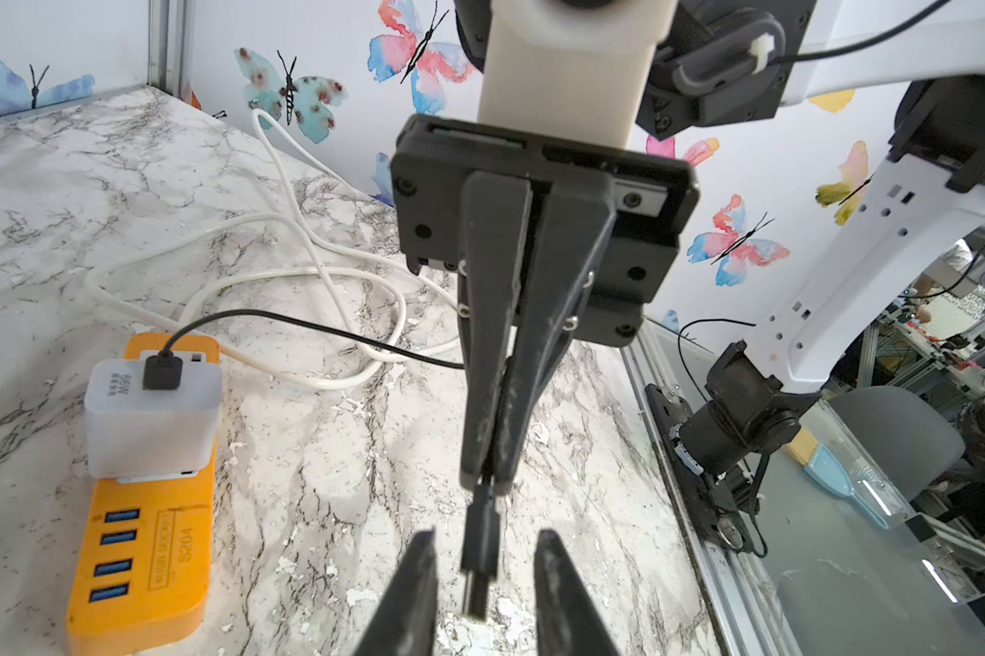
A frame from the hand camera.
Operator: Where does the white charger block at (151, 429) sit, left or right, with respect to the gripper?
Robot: Confirmed: left.
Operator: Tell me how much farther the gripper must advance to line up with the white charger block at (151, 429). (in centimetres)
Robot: I'd say 8.9 cm.
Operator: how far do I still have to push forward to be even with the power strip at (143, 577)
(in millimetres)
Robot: 55 mm.
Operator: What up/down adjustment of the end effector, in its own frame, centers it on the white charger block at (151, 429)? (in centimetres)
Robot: Shift 4.8 cm down.
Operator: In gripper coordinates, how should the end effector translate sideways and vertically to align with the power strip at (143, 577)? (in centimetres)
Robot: It's 15.1 cm left and 9.8 cm down in the gripper's frame.
